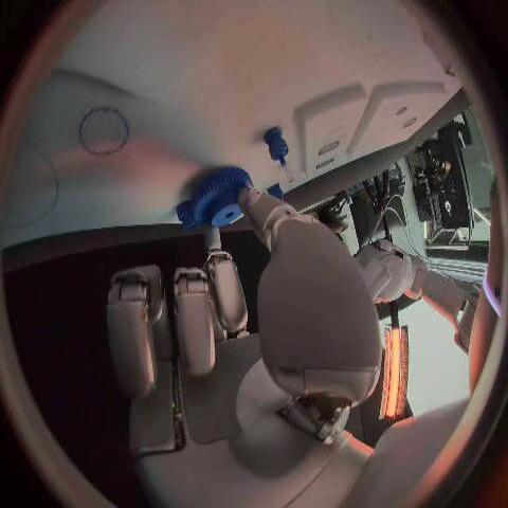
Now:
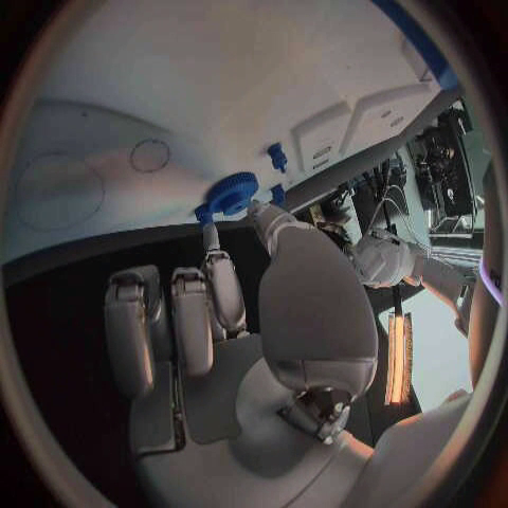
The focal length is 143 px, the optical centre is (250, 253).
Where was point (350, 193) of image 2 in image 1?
[348, 201]
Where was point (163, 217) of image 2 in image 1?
[138, 215]
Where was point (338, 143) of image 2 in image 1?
[347, 138]
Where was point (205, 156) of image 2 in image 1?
[180, 135]
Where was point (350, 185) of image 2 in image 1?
[349, 194]
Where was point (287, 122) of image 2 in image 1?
[290, 97]
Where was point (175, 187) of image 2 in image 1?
[145, 178]
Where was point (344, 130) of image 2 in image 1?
[356, 123]
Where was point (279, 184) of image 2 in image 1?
[277, 184]
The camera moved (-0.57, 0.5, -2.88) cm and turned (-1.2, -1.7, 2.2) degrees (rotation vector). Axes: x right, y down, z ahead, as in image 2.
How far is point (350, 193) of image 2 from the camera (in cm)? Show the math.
Match in image 1: (348, 201)
Lens distortion: too large to triangulate
Depth by eye ≈ 101.5 cm
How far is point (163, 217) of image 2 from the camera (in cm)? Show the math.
Match in image 1: (138, 215)
Lens distortion: too large to triangulate
Depth by eye ≈ 13.8 cm
